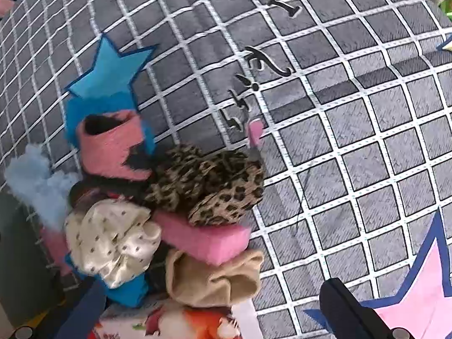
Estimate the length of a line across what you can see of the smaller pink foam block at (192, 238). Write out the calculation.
Physical size: about 6.5 cm
Edge pixels: (161, 232), (245, 248)
Size in pixels = sqrt((245 - 161)^2 + (248 - 232)^2) = 86 px
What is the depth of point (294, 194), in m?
0.207
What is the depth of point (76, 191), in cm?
20.2
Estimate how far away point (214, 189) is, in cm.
18.7
